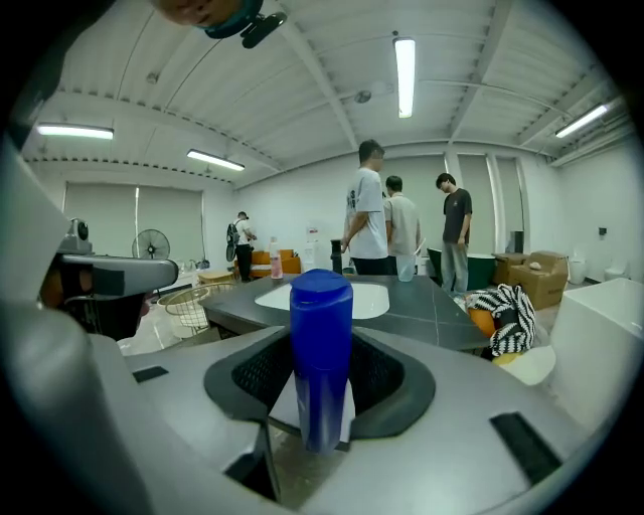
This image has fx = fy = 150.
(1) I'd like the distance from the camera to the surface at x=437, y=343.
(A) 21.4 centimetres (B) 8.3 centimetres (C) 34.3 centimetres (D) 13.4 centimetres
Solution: A
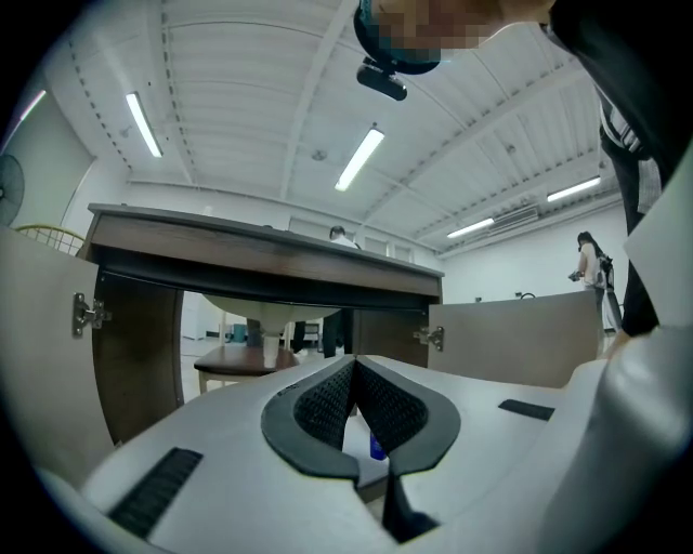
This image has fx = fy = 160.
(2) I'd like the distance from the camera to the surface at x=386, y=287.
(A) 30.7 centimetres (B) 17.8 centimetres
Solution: A
